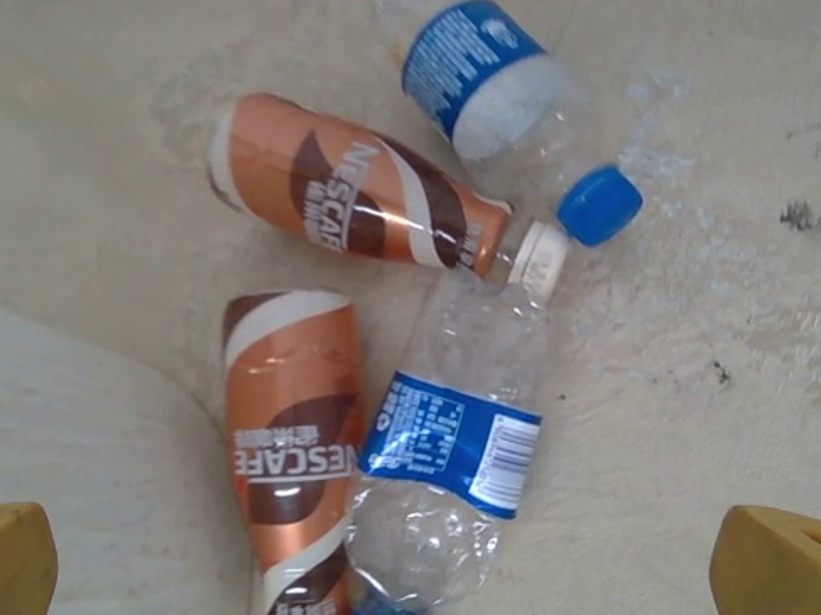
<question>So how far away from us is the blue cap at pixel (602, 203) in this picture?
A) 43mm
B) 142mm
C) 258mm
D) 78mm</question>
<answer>C</answer>
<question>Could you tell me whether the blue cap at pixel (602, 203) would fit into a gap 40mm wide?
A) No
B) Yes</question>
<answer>B</answer>
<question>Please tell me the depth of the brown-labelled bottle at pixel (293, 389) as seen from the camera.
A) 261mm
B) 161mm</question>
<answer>A</answer>
